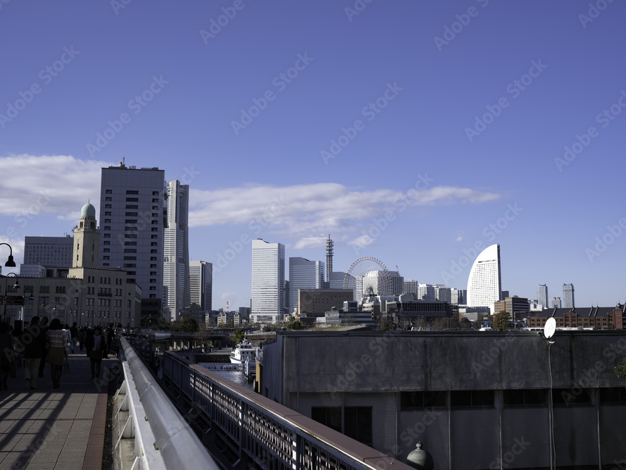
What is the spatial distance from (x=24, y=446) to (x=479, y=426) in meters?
19.1

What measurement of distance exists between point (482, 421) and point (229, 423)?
1685cm

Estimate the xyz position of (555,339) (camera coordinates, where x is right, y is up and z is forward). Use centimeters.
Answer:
(1049, -455, 2577)

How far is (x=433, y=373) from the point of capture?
79.6ft

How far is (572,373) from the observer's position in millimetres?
25567

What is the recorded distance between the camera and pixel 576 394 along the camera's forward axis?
25535 mm

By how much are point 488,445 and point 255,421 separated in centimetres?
1845

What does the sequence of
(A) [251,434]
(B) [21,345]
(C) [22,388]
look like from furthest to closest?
(B) [21,345], (C) [22,388], (A) [251,434]

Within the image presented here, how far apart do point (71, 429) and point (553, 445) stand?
20326 millimetres

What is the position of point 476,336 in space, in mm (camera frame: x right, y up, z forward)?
(6863, -4267, 24987)

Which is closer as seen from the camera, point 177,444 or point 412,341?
point 177,444

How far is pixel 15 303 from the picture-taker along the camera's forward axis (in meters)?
37.6

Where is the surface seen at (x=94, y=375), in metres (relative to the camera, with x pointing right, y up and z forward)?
(-7.75, -4.97, 21.06)

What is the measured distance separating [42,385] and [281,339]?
903 centimetres

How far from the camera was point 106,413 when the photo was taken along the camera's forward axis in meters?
13.2

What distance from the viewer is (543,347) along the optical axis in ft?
84.3

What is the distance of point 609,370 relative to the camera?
86.8 feet

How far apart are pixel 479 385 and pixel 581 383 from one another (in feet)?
15.4

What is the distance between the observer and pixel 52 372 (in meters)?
17.5

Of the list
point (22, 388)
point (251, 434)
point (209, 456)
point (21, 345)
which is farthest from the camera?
point (21, 345)

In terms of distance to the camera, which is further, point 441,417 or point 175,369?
point 441,417

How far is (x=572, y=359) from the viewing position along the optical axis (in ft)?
84.4
